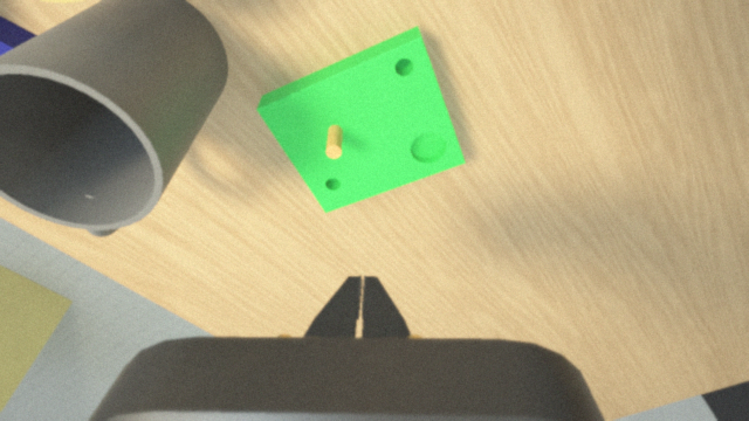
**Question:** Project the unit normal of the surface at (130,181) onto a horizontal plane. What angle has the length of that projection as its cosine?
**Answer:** 0 deg.

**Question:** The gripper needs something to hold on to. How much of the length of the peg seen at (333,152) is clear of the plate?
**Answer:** 2.4 cm.

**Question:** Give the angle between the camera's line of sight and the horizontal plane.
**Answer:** 50 deg.

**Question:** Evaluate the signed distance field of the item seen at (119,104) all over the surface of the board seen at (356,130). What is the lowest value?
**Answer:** 2.2 cm.

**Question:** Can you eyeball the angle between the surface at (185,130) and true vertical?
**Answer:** 0 deg.

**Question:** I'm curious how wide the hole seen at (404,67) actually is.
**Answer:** 1.0 cm.

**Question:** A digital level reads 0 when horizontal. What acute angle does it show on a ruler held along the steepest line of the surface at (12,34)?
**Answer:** 90 deg.

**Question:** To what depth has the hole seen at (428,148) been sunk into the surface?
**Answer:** 0.7 cm.

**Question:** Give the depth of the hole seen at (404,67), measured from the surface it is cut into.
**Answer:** 1.3 cm.

